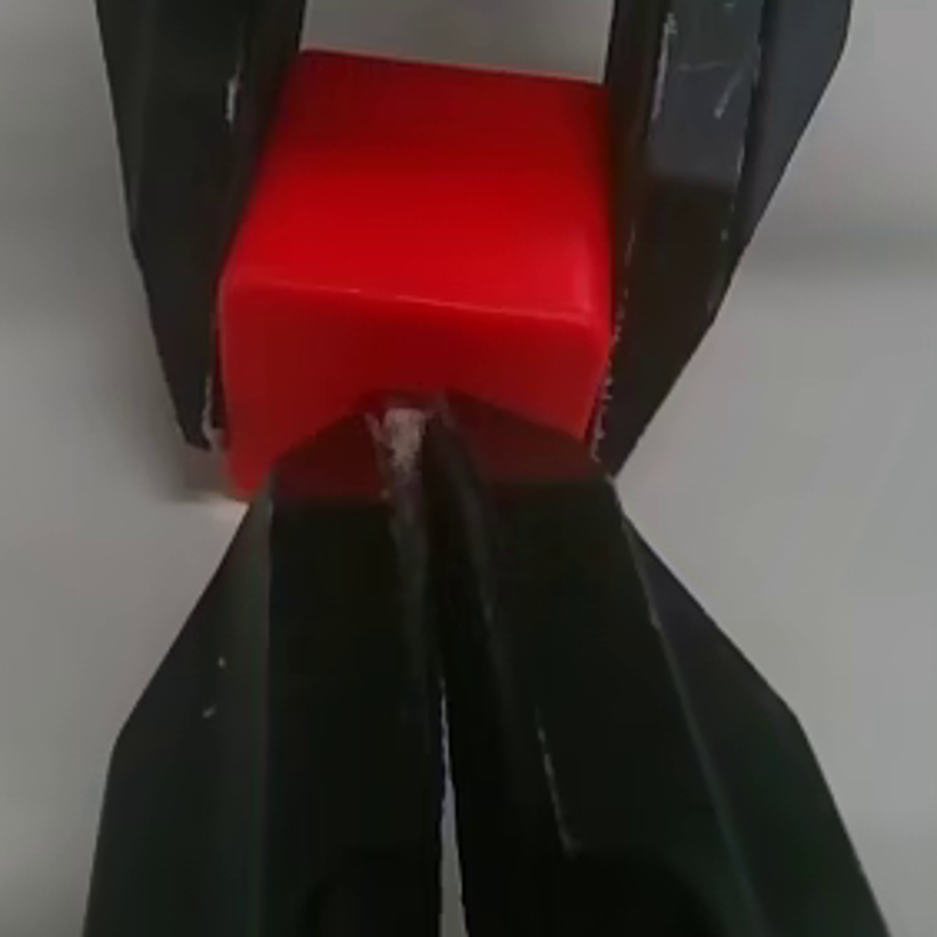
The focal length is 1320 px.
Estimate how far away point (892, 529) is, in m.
0.12
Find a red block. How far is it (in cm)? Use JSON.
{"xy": [426, 244], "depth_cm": 9.9}
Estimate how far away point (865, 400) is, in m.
0.12
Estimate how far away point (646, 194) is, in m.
0.10
